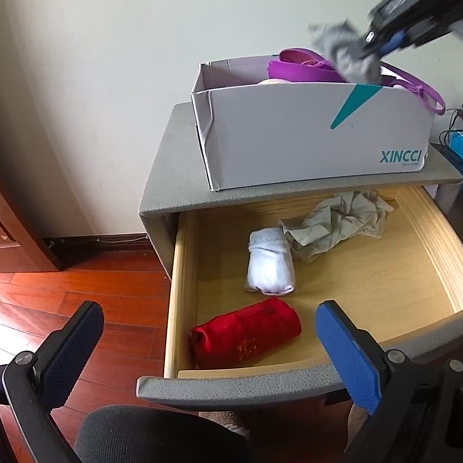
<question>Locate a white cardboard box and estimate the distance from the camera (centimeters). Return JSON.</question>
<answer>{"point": [294, 134], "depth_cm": 24.1}</answer>
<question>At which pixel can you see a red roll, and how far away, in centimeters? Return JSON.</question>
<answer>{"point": [244, 332], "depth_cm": 24.5}</answer>
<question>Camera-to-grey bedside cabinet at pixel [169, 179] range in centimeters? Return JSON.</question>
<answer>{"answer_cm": 31.8}</answer>
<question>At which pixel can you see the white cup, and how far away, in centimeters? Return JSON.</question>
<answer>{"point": null, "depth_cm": null}</answer>
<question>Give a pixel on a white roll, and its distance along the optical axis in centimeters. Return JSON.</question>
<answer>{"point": [271, 262], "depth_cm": 30.9}</answer>
